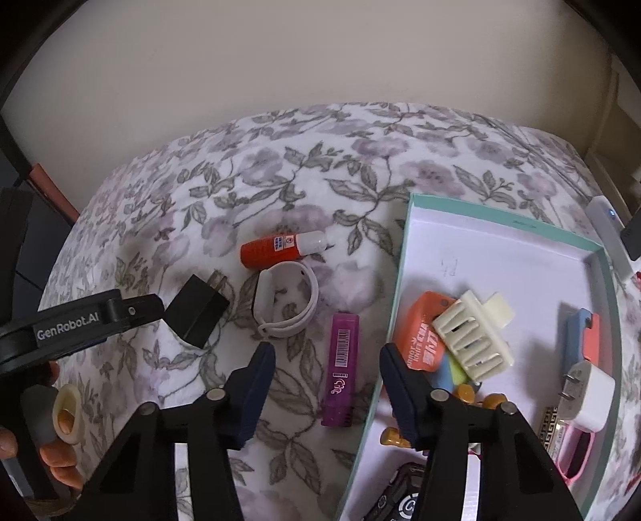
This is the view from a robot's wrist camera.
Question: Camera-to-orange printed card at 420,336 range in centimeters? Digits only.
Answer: 14.3

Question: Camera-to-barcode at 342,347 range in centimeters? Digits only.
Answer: 16.3

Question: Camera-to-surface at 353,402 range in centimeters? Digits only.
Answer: 15.0

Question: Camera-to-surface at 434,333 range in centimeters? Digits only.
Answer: 14.2

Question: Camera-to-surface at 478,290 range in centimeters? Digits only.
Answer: 16.8

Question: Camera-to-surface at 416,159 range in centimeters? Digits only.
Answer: 24.7

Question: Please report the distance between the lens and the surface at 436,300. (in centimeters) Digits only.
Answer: 15.1

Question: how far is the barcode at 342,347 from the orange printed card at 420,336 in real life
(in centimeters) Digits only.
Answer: 5.3

